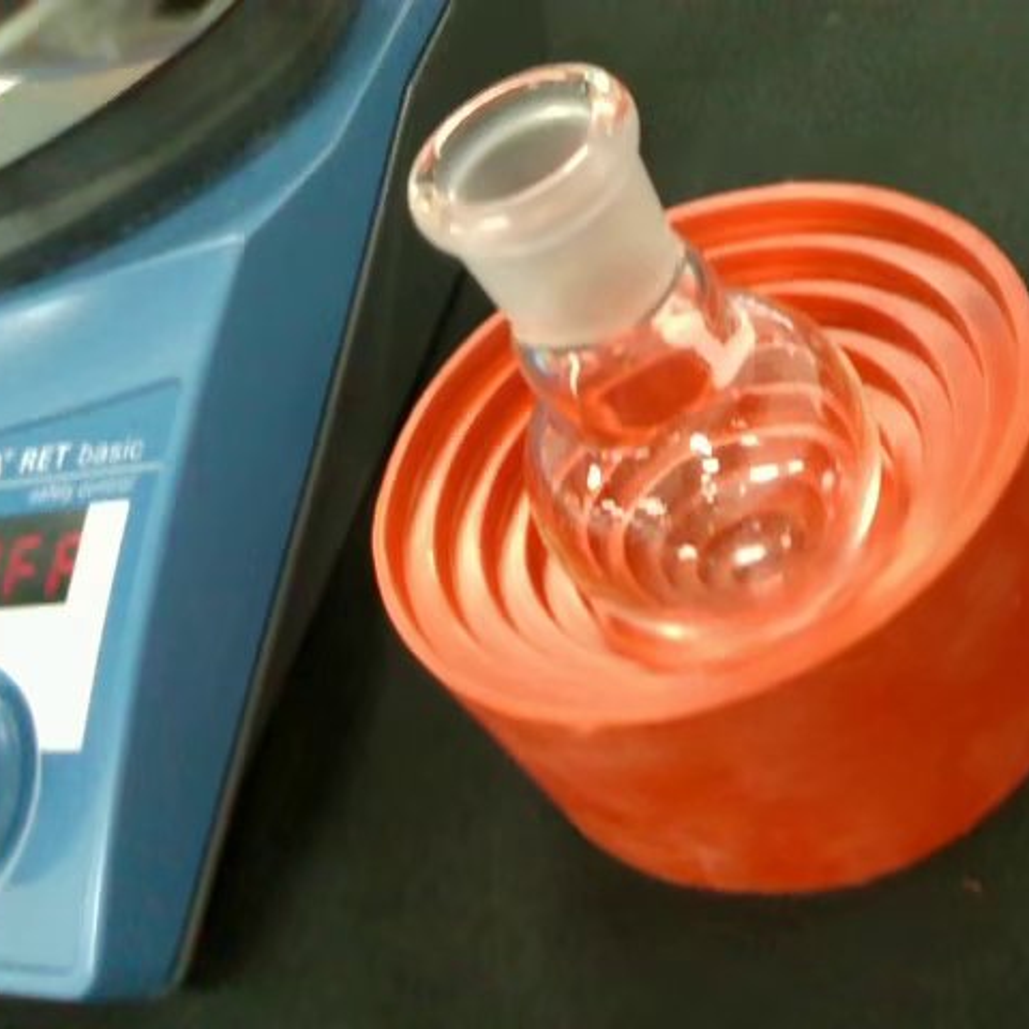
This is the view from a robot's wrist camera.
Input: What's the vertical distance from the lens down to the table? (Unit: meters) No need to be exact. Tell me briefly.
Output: The lens's height over the table is 0.16 m.
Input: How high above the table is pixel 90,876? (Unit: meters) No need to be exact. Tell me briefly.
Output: Pixel 90,876 is 0.03 m above the table.
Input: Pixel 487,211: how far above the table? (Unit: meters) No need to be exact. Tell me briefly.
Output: Measured up from the table, pixel 487,211 is at 0.09 m.
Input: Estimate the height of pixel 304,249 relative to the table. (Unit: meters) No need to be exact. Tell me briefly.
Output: Pixel 304,249 is 0.05 m above the table.
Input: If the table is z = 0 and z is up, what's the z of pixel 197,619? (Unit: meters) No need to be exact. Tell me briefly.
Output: Measured up from the table, pixel 197,619 is at 0.04 m.
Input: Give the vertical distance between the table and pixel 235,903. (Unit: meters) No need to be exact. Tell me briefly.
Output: Relative to the table, the height of pixel 235,903 is 0.00 m.
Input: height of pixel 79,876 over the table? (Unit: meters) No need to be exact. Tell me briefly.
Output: Pixel 79,876 is 0.03 m above the table.
